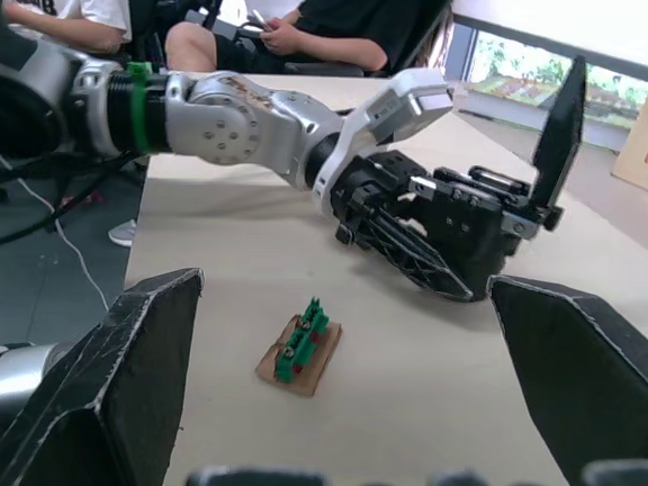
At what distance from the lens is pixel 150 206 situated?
33.0cm

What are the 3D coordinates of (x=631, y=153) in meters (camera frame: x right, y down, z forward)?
(0.329, -0.096, 0.464)

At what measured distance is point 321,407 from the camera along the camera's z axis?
0.20 metres

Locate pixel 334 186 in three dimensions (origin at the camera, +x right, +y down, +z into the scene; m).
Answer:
(0.007, -0.036, 0.285)

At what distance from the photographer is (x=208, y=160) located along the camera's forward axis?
1.014ft

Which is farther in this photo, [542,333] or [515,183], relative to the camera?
[515,183]

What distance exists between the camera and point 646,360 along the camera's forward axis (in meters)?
0.06

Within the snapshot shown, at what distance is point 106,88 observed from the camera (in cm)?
27.8

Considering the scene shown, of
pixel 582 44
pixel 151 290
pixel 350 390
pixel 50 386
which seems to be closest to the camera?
pixel 50 386

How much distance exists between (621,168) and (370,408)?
17.26 inches

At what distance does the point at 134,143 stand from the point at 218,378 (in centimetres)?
17.6

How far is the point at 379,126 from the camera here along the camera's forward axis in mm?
266

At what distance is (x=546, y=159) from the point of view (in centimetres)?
21.3

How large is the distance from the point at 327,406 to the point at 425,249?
0.10 metres

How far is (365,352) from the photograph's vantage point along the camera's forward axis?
22.8 centimetres

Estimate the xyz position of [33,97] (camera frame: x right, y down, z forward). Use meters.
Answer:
(-0.170, -0.085, 0.252)

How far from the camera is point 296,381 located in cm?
20.6

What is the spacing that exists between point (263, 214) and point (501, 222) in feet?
0.57

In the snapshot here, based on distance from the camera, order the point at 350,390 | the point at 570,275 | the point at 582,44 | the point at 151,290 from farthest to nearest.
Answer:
the point at 582,44 > the point at 570,275 > the point at 350,390 > the point at 151,290

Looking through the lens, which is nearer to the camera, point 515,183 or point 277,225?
point 515,183

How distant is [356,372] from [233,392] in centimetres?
5.9

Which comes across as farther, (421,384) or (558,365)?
(421,384)
